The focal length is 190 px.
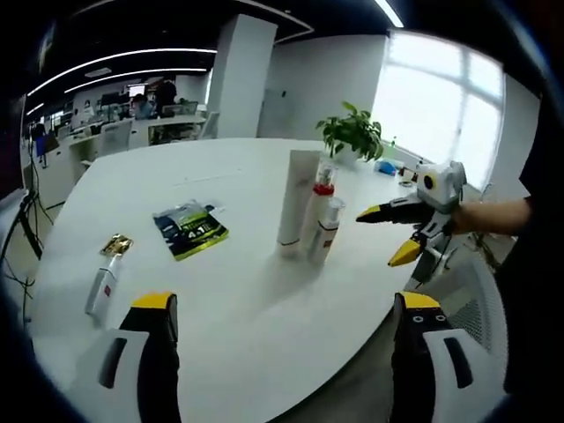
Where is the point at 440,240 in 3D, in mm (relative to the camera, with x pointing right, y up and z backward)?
(221, -42, -197)

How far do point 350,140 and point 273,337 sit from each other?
94.4 centimetres

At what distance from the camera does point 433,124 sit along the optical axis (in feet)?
5.009

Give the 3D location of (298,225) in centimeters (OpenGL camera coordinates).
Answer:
(2.0, -2.3, -29.9)

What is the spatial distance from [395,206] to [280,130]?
351.9 cm

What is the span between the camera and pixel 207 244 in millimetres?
315

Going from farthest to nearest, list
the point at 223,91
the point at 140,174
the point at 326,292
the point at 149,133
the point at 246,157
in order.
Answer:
the point at 223,91, the point at 149,133, the point at 246,157, the point at 140,174, the point at 326,292

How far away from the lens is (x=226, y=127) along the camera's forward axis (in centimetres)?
267.4

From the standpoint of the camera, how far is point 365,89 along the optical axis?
202.8 centimetres

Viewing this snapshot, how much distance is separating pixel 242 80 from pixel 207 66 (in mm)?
3873

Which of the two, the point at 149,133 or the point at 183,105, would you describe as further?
the point at 183,105

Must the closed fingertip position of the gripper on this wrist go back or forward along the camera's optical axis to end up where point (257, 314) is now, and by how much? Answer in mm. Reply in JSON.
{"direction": "forward", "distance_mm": 100}

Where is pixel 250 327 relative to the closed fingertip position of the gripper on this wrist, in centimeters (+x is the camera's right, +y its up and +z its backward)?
(-4.3, -10.0, -8.0)

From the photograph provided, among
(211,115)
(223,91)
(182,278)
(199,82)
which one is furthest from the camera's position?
(199,82)

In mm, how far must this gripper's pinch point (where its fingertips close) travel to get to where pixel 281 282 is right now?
168

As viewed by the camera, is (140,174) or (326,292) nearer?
(326,292)

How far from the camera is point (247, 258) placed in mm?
309

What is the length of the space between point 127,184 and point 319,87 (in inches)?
120.61

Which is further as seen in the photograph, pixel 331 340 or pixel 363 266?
pixel 363 266

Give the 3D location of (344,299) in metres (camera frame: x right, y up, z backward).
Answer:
(0.093, -0.142, -0.265)

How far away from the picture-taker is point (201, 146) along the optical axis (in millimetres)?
861

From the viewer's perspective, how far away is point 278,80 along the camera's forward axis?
3.136 meters

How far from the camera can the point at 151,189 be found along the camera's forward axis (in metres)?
0.440

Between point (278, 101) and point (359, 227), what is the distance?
362.9cm

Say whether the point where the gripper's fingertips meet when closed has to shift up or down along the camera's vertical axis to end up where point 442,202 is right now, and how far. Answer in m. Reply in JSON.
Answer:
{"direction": "up", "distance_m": 0.063}

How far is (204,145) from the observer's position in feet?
2.907

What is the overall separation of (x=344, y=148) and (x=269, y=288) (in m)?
0.889
